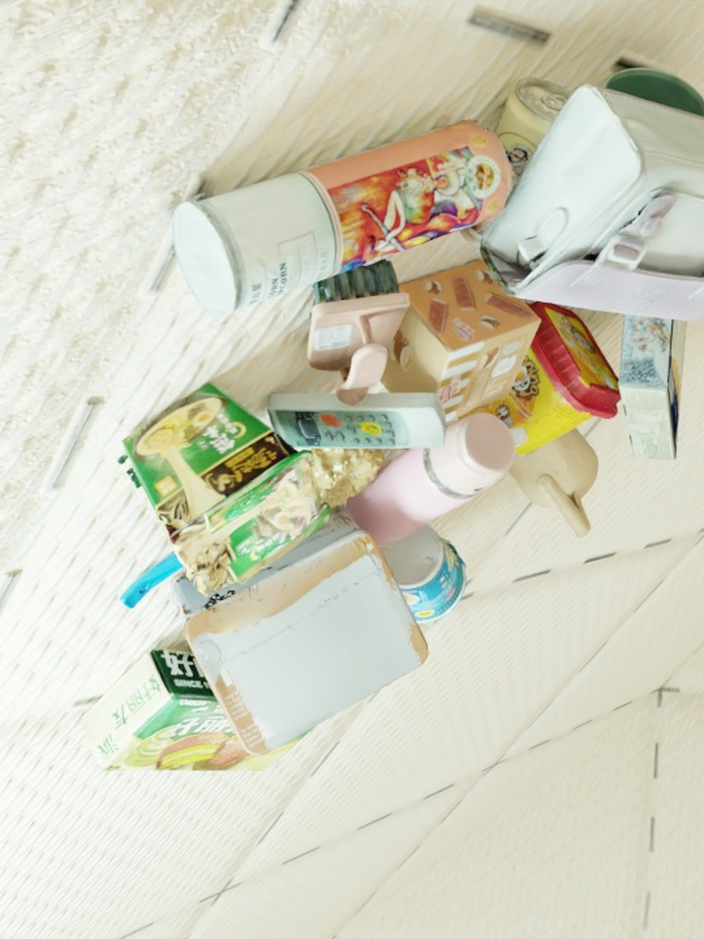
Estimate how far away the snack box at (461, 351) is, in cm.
95.2
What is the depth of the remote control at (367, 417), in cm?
92.5
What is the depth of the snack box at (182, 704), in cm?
119.1
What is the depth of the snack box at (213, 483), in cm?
86.2
